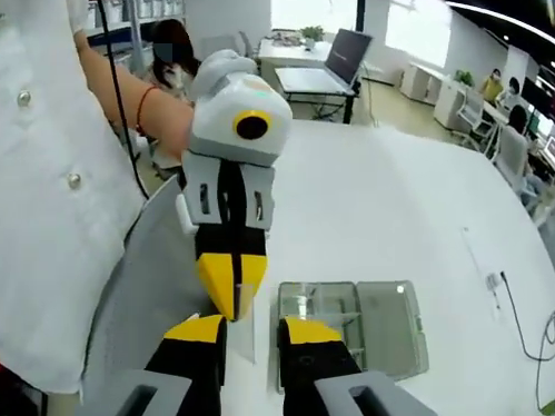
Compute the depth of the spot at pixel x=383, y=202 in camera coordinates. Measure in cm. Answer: 52.8
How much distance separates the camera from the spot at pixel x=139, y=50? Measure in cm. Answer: 139.4
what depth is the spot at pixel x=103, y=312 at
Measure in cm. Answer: 18.0
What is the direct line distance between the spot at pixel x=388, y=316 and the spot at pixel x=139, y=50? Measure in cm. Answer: 226.9
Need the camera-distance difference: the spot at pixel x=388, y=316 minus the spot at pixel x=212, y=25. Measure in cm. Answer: -258.0
